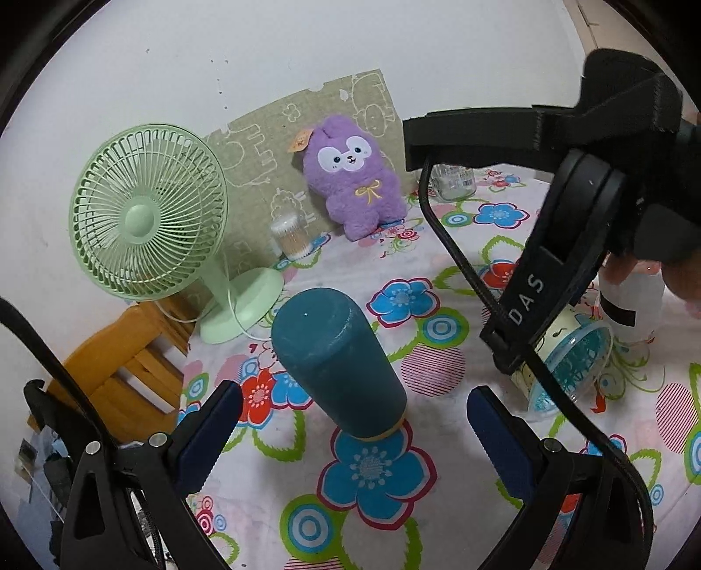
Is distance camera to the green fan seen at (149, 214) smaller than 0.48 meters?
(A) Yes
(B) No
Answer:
(A) Yes
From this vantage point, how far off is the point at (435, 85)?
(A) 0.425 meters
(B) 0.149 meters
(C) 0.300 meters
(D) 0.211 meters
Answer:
(A) 0.425 meters
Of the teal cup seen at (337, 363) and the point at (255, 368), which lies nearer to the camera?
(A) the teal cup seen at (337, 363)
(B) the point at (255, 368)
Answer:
(A) the teal cup seen at (337, 363)
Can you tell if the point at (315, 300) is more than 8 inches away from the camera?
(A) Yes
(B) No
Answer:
(B) No
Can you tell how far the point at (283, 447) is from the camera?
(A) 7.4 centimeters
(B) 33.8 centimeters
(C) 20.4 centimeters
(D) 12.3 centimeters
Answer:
(C) 20.4 centimeters
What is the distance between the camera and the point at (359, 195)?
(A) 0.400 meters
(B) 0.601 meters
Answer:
(A) 0.400 meters
